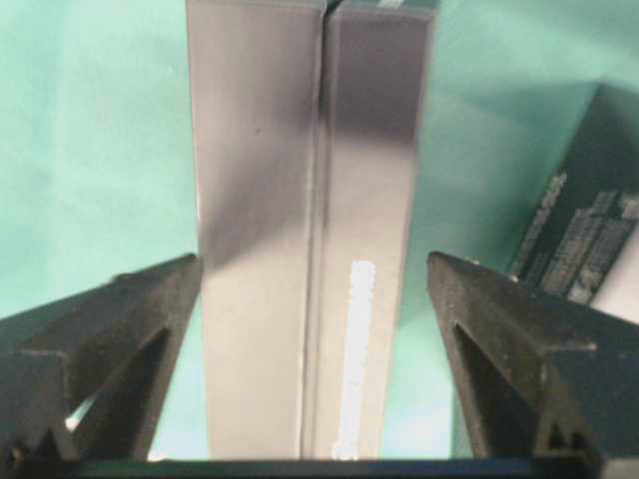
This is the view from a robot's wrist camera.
**Question:** The spot at x=369, y=302 closer than 10 centimetres to the lens?
[A] No [B] Yes
**Answer:** A

**Question:** For this image, determine the depth of the spot at x=352, y=220.
[A] 14.9 centimetres [B] 10.6 centimetres
**Answer:** A

**Question:** Kindly provide the distance between the spot at x=269, y=358 and the spot at x=271, y=42.
[A] 8.2 centimetres [B] 32.7 centimetres [C] 16.4 centimetres [D] 65.3 centimetres
**Answer:** A

**Question:** Tell me how far into the scene the spot at x=289, y=402 sits, measured from the camera.
[A] 17.9 centimetres [B] 25.1 centimetres
**Answer:** A

**Question:** what is distance between the spot at x=49, y=251 and the spot at x=288, y=140
[A] 12.1 centimetres [B] 17.6 centimetres
**Answer:** B

**Question:** Please report the distance between the lens and the spot at x=269, y=358.
[A] 17.3 centimetres [B] 35.1 centimetres
**Answer:** A

**Question:** What's the camera's distance to the spot at x=49, y=251?
[A] 62.2 centimetres [B] 41.7 centimetres [C] 92.9 centimetres [D] 28.0 centimetres
**Answer:** D

